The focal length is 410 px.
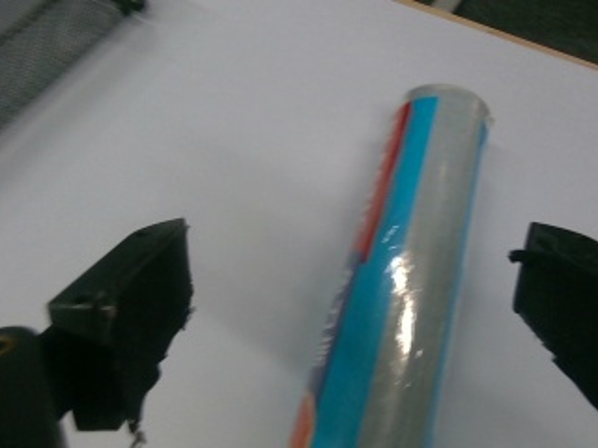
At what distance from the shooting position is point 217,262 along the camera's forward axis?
0.804ft

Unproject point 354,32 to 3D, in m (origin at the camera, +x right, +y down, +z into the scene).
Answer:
(0.046, -0.160, 0.335)

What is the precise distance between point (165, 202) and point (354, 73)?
173 millimetres

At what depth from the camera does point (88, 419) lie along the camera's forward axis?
6.8 centimetres

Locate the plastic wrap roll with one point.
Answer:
[412,280]

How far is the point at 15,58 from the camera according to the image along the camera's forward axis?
0.273 metres

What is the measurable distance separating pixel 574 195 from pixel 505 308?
0.101 meters

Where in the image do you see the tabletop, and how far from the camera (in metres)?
[225, 120], 0.294 metres

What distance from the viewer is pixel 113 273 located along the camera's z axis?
0.226 ft

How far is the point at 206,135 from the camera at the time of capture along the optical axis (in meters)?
0.288

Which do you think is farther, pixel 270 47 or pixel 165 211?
pixel 270 47

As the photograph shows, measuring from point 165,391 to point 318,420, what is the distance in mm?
94

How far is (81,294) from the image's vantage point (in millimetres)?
64

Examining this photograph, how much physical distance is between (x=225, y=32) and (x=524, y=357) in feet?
1.044

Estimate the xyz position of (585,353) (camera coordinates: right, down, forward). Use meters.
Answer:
(0.051, 0.023, 0.070)

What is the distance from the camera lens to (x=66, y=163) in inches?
10.92

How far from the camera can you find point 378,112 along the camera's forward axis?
0.974 ft

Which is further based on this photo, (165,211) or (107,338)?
(165,211)

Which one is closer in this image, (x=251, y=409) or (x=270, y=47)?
(x=251, y=409)
